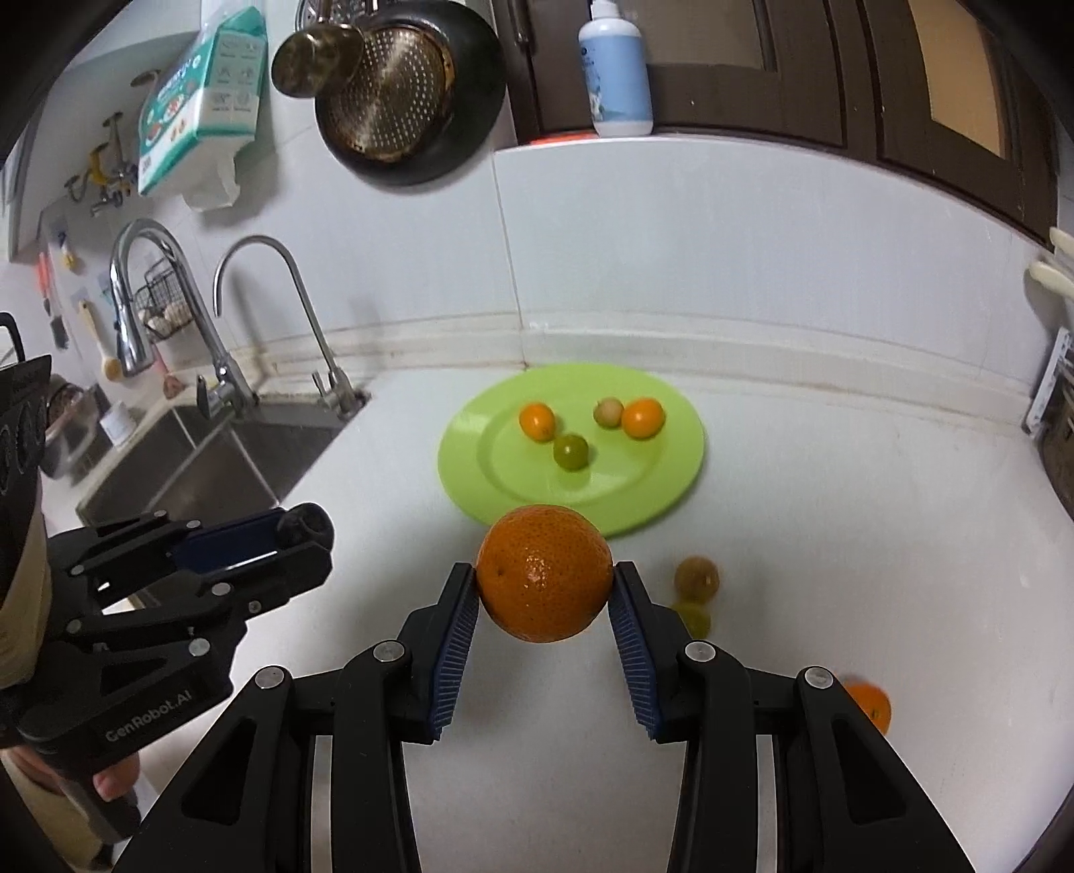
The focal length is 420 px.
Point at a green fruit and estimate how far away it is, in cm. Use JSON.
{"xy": [568, 450], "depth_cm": 31.7}
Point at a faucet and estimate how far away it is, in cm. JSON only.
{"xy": [233, 392], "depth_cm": 53.4}
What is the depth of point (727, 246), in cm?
32.8
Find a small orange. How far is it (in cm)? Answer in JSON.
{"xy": [542, 559], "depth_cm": 10.3}
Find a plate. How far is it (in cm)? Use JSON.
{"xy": [494, 471], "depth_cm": 33.7}
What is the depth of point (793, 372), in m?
0.375
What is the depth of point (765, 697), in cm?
6.1
